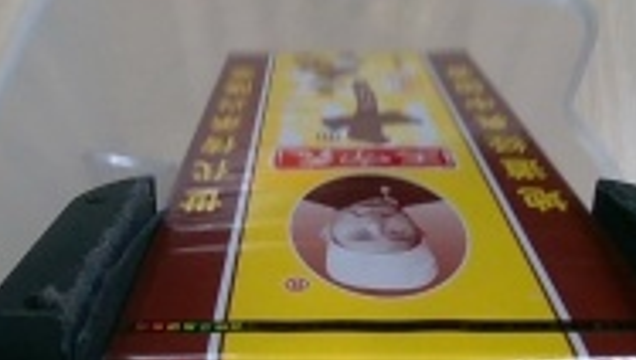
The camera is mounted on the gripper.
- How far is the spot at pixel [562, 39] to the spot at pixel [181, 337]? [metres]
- 0.134 m
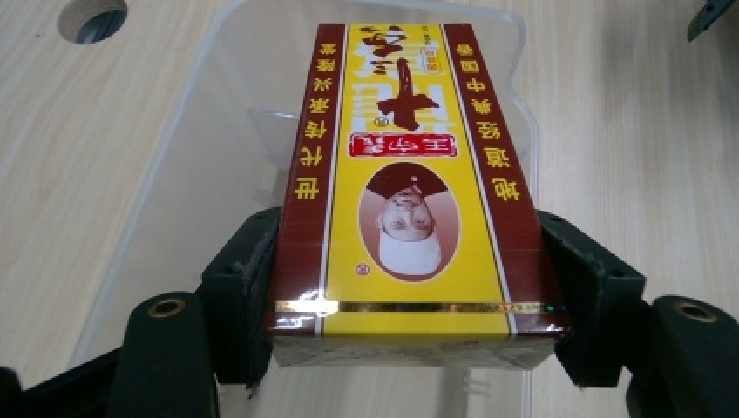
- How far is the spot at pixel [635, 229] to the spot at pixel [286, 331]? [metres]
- 0.224 m
